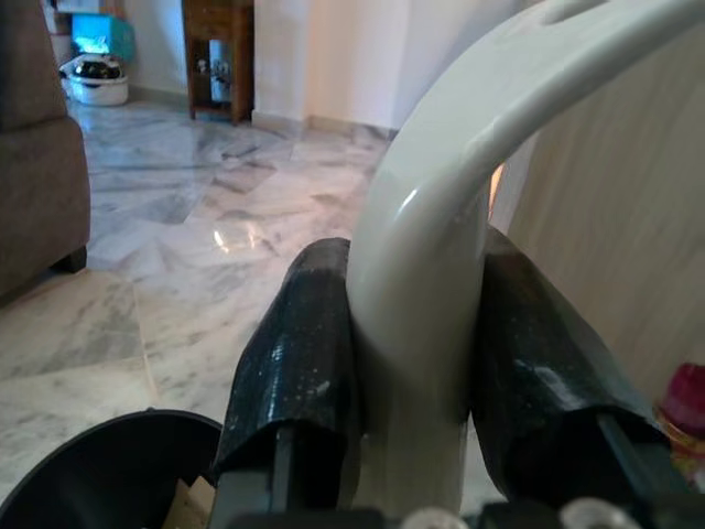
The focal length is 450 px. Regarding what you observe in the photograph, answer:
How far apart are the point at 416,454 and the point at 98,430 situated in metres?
0.605

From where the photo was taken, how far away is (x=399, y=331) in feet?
0.208

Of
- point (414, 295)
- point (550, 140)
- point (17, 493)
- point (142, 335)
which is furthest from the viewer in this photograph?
point (142, 335)

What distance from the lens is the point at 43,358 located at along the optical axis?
105.2 centimetres

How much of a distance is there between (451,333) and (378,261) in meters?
0.016

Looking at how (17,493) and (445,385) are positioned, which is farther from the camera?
(17,493)

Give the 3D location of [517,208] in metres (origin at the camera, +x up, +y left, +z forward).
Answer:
(0.103, -0.344, 0.937)

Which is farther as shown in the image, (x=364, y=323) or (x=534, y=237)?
(x=534, y=237)

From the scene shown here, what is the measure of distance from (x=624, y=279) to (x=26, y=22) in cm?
135.3

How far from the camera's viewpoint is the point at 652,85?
31.30 inches

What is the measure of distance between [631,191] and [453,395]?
0.958 m

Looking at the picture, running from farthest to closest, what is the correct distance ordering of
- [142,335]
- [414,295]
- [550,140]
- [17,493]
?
[142,335] → [550,140] → [17,493] → [414,295]

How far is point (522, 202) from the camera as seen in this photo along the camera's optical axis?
92.5 centimetres

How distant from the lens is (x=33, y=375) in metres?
1.003

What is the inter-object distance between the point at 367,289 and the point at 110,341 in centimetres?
125.6

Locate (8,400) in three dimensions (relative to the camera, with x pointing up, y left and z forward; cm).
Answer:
(-30.0, 72.6, 93.4)

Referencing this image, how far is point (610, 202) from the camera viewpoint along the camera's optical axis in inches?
34.53

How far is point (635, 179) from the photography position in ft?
2.796

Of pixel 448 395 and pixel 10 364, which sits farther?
pixel 10 364

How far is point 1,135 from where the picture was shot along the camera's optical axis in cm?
88.4

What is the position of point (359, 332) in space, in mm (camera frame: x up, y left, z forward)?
(-11, -1, 67)

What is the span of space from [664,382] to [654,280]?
0.862ft

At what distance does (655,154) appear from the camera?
2.724 feet
